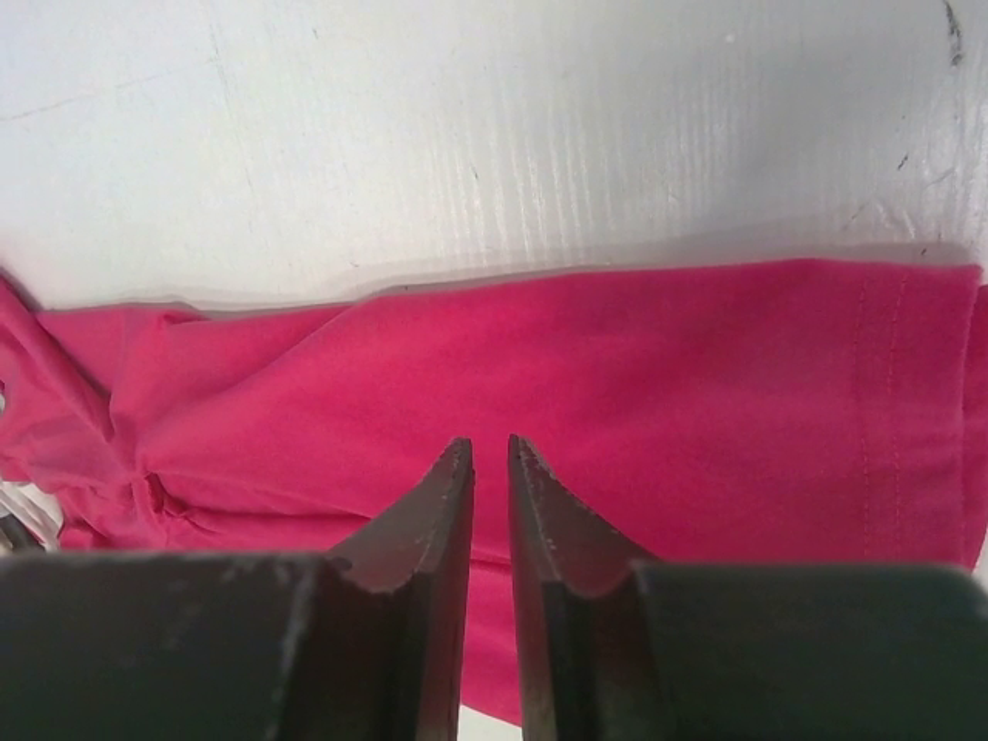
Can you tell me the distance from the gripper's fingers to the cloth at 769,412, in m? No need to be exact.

0.08

